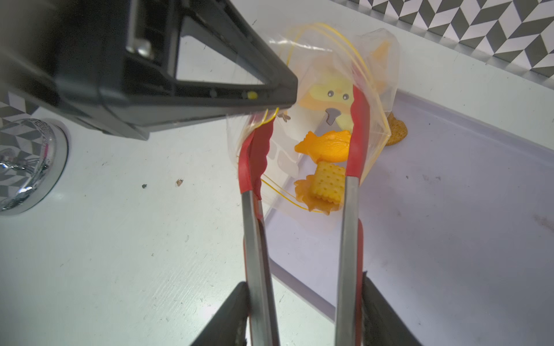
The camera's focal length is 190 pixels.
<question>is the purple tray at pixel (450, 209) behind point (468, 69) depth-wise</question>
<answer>No</answer>
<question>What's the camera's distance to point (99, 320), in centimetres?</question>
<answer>Somewhere near 23.7 cm.</answer>
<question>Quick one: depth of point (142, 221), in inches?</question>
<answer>Estimated at 10.4 in.</answer>
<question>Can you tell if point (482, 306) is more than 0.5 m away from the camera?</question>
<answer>No</answer>
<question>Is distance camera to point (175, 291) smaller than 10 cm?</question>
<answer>No</answer>
